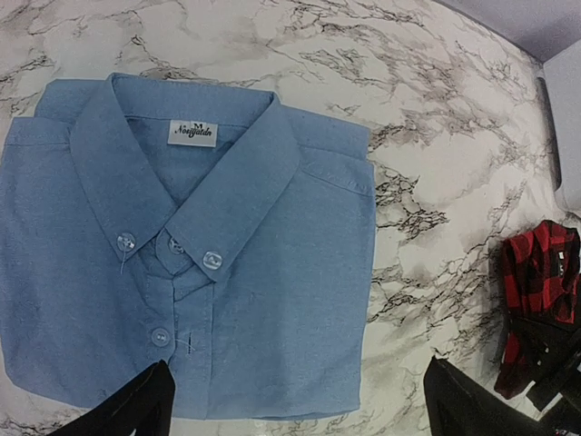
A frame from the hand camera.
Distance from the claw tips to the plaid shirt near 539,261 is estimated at 348 mm.
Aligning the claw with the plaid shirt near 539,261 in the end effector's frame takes 290 mm right and 72 mm down.
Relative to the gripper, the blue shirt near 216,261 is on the left.
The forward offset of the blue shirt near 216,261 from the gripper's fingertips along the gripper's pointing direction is 93 mm.
